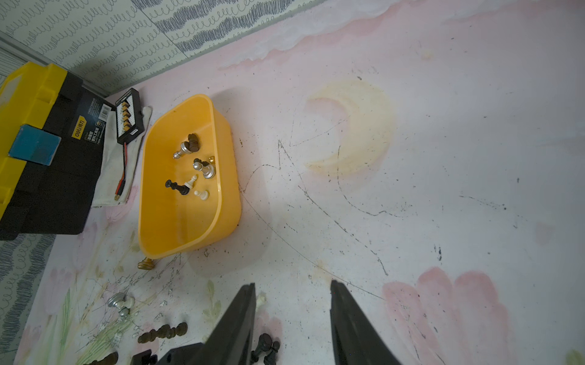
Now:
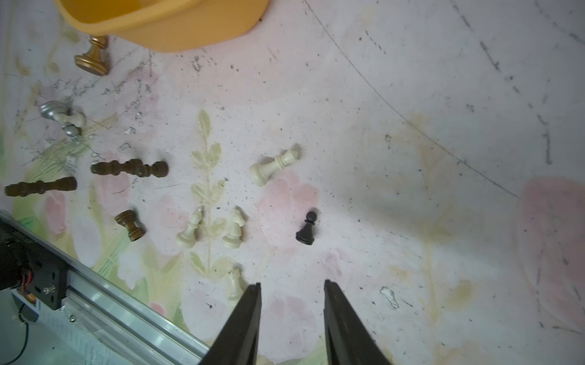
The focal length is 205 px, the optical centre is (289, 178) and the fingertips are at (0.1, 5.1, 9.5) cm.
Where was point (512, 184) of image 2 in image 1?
[376, 291]
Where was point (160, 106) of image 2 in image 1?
[184, 282]
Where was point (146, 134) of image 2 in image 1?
[174, 304]
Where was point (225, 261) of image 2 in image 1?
out of view
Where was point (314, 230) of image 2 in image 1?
[278, 356]
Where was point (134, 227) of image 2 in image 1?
out of view
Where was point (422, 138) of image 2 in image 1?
[326, 273]
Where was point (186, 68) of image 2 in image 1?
[200, 256]
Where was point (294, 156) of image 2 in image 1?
[262, 300]
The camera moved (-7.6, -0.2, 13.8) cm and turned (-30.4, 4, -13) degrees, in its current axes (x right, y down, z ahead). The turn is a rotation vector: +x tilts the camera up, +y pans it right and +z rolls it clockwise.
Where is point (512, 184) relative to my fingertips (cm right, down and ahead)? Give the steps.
Same point in image 1: (376, 291)
Lens distortion: small
With the camera's turn undone = (376, 291) rotated by (30.4, -4, 13) degrees = (337, 184)
Disparity in x = 337 − 512 = -175 px
Pixels from centre = 337 − 289 = 48 px
Depth = (focal length × move right − pixels from centre × move ahead) / disparity = (205 × (-7.6) − 48 × 13.8) / (-175) = (-1558 − 662.4) / (-175) = -2220.4 / (-175) = 12.7 cm
Right of the camera = (x − centre x) × depth / focal length = (512 − 289) × 12.7 / 205 = 13.8 cm
Down from the camera = (y − centre y) × depth / focal length = (184 − 178) × 12.7 / 205 = 0.4 cm
From the fingertips = (right, down, depth) − fingertips = (13.8, 0.4, 12.7) − (0.1, 5.1, 9.5) = (13.7, -4.7, 3.2) cm
Would the fingertips close on that exact spot? no
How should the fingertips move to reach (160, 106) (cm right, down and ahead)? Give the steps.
Same point in image 1: (184, 282)
Lens distortion: small, but non-square pixels can throw off triangulation
Depth by eye ≈ 21.1 cm
Right of the camera ≈ -13.3 cm
Down from the camera ≈ -7.0 cm
From the fingertips = (right, down, depth) − fingertips = (-13.3, -7.0, 21.1) − (0.1, 5.1, 9.5) = (-13.4, -12.1, 11.6) cm
Would the fingertips close on that exact spot? no
